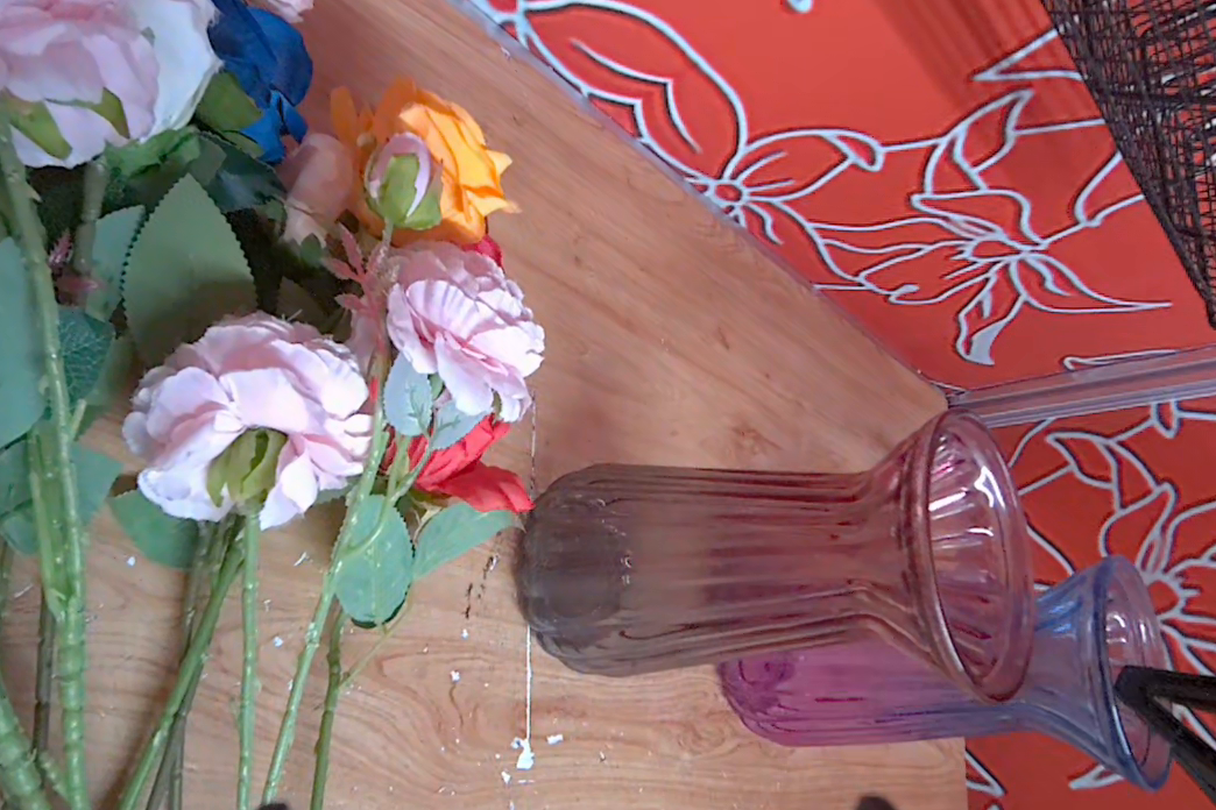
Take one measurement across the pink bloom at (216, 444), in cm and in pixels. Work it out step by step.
True span: about 7.8 cm
Opposite edges: (142, 492), (352, 359)
Span in pixels = sqrt((352 - 142)^2 + (492 - 359)^2) = 249 px
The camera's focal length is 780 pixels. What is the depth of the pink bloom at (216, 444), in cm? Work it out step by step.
Depth = focal length * true span / span in pixels = 780 * 7.8 / 249 = 24.4 cm
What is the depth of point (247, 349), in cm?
25.3
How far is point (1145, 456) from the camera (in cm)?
77.4
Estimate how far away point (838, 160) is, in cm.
56.8
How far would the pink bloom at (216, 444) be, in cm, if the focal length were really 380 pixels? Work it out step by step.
Depth = focal length * true span / span in pixels = 380 * 7.8 / 249 = 11.9 cm
